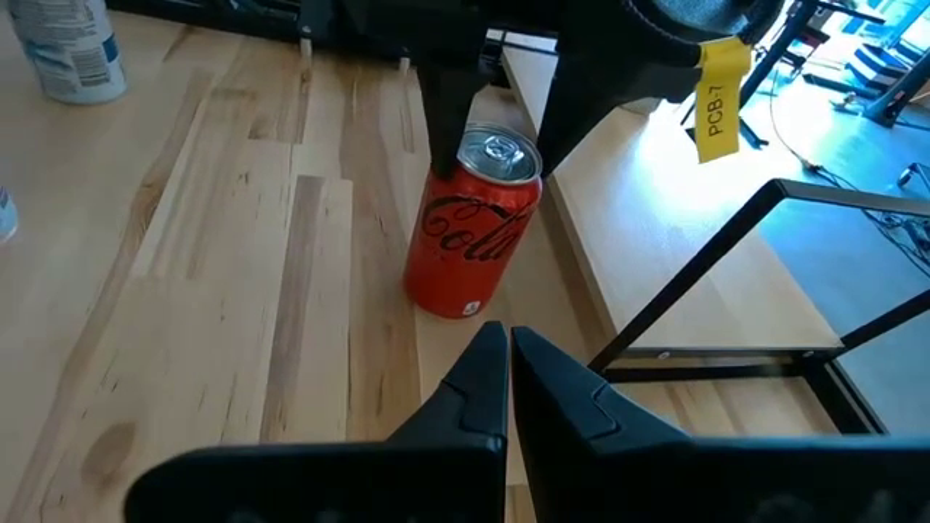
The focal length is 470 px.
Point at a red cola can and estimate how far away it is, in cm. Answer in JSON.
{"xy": [480, 204], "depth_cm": 24.9}
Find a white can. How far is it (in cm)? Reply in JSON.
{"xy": [63, 28], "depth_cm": 32.5}
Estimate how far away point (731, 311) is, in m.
0.344
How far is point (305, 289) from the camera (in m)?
0.313
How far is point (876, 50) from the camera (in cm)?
385.9
